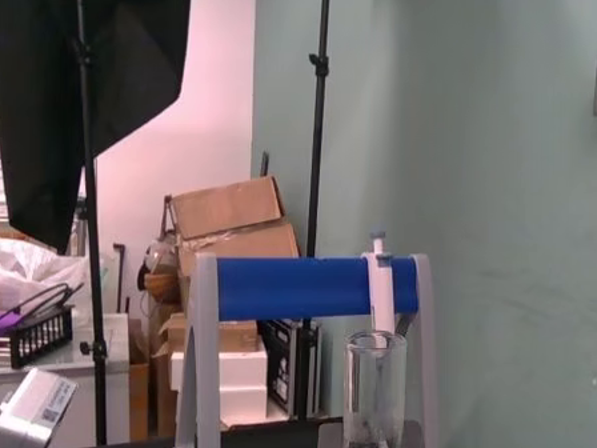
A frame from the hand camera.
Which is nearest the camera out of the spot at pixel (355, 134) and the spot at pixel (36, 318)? the spot at pixel (36, 318)
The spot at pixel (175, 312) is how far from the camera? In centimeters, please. 207 cm
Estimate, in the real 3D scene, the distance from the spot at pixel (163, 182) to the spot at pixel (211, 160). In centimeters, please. 26 cm
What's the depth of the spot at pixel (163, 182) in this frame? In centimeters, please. 264 cm
